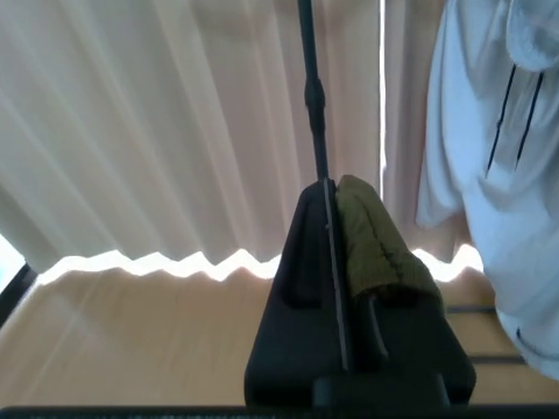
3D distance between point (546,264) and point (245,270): 973 mm
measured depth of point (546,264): 605 mm
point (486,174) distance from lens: 682 mm
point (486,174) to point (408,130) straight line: 285 mm
